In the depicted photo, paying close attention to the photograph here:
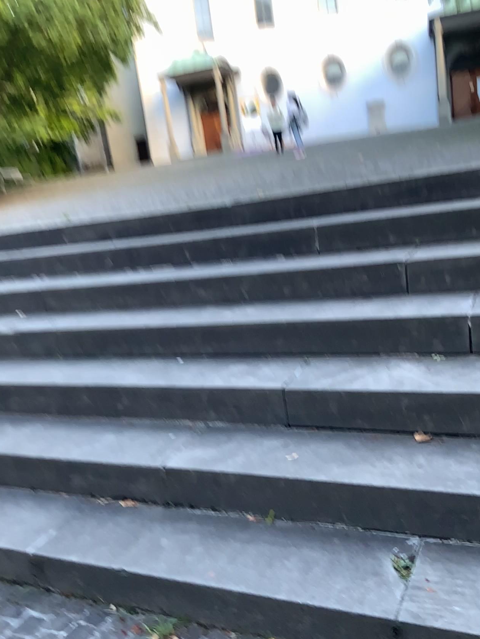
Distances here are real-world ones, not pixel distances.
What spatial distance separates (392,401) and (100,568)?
3.37 feet

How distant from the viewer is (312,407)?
2078 millimetres

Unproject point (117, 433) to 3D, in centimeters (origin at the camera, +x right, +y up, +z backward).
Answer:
(-46, -42, -226)

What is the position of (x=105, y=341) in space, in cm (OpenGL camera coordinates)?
(-60, -10, -274)

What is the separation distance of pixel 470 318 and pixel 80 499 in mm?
1499

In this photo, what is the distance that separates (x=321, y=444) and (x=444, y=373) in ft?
1.49

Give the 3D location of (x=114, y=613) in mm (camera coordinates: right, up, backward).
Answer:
(-354, -829, -1707)

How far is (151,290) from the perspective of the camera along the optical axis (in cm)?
298

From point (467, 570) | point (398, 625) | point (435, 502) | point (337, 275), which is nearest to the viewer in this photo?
point (398, 625)

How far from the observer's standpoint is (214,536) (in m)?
1.78

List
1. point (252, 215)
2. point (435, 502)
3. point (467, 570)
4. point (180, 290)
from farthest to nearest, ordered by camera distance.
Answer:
point (252, 215)
point (180, 290)
point (435, 502)
point (467, 570)

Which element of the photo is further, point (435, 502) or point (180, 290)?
point (180, 290)

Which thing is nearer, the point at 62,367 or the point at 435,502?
the point at 435,502

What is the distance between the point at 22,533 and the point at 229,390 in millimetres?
835

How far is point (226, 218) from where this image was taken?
333 cm

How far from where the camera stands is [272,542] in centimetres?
171

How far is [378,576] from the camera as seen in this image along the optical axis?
1.50 m

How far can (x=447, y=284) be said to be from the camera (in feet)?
7.69

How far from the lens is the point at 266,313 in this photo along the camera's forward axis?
2.55 meters

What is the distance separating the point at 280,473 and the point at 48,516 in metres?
0.81

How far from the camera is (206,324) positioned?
2.61m

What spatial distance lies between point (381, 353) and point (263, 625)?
40.3 inches

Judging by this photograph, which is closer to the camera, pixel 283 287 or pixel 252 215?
pixel 283 287
